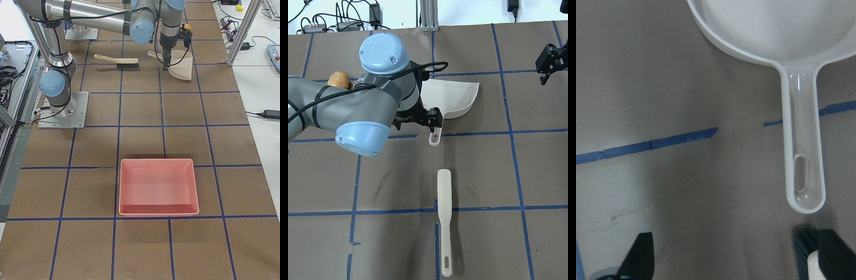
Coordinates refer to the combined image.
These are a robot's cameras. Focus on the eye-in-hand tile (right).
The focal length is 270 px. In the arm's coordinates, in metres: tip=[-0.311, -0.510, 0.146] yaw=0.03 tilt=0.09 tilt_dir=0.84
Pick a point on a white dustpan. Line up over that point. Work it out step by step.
White dustpan: at (805, 193)
Where the gripper would land: (716, 185)
Gap right in the image ≈ 0.069 m
Gap up in the image ≈ 0.008 m, after correcting for the viewing angle (in raw pixels, the point is below the landing spot)
Image right, in the arm's axes = (cos(yaw), sin(yaw)) = (cos(0.03), sin(0.03)) = (1.000, 0.030)
Image up, in the arm's axes = (-sin(yaw), cos(yaw)) = (-0.030, 1.000)
Move = gap right × image right + gap up × image up = 0.069 × (1.000, 0.030) + 0.008 × (-0.030, 1.000) = (0.069, 0.010) m
Goal = tip + move = (-0.311, -0.510) + (0.069, 0.010) = (-0.242, -0.500) m
Length of the move = √(0.069² + 0.010²) = 0.070 m
Lined up to begin with (within 0.02 m)? 0.070 ≥ 0.02, so no
